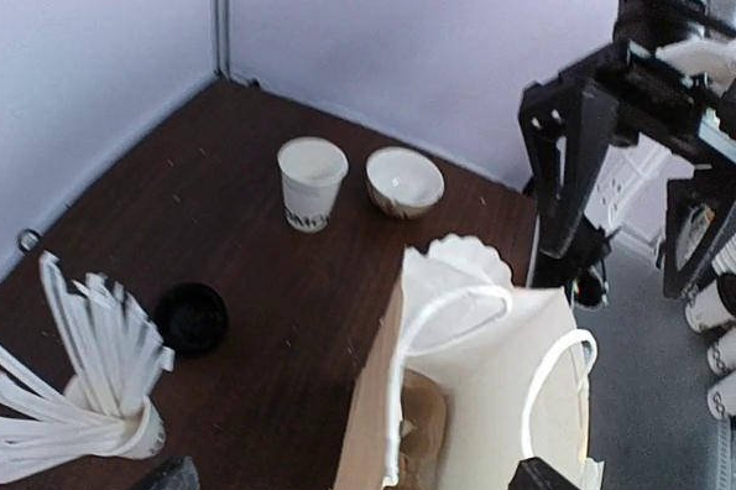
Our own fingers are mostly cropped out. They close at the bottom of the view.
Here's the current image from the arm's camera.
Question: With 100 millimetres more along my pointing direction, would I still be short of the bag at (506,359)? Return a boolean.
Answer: true

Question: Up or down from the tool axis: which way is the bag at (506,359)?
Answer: down

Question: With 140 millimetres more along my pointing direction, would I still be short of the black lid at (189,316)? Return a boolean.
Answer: true

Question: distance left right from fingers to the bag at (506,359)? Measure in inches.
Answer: 5.2 inches right

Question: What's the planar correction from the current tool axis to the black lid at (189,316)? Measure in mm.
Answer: 201 millimetres left / 161 millimetres down

